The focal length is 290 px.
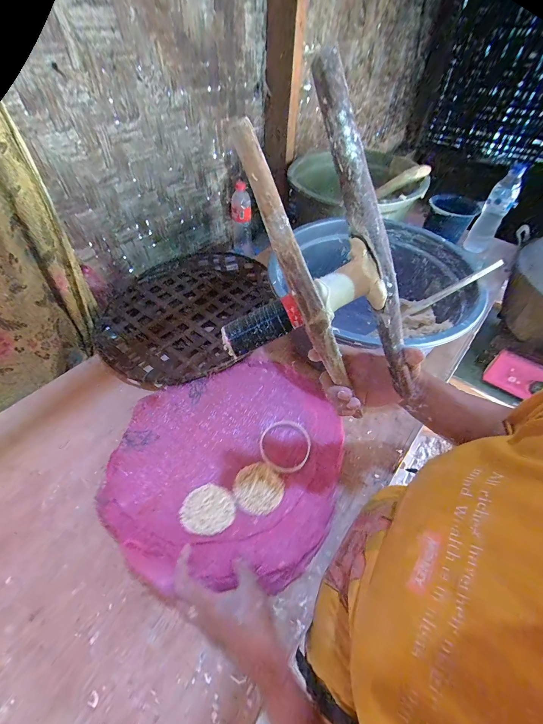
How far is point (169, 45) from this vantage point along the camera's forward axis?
2.105ft

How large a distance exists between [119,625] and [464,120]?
2433 millimetres

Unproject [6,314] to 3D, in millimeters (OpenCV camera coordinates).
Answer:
(-516, -93, 559)

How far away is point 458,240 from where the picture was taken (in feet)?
3.040

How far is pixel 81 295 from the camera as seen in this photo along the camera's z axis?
674mm

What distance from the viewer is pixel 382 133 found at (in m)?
1.539

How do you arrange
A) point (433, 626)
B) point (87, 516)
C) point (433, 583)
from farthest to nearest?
1. point (87, 516)
2. point (433, 583)
3. point (433, 626)

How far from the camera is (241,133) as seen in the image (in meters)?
0.202

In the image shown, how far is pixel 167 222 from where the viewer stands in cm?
86.4

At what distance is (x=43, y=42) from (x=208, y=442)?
2.477 feet

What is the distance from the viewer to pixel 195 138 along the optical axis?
80.2 centimetres

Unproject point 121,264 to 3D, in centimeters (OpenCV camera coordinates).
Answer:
(-42.6, -27.5, 81.4)

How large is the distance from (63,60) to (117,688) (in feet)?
3.216

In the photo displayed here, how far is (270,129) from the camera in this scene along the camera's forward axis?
947 mm

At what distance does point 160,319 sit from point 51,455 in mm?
364

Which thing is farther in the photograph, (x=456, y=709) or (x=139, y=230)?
(x=139, y=230)

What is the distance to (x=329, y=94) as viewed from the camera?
0.659ft

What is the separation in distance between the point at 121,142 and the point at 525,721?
3.238ft

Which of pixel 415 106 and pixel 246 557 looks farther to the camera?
pixel 415 106

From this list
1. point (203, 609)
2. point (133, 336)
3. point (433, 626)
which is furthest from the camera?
point (133, 336)

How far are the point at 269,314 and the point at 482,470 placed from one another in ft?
0.797

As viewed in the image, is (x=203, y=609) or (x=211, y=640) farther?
(x=211, y=640)

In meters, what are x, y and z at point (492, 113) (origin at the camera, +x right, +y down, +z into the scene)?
(1.231, -1.383, 1.600)
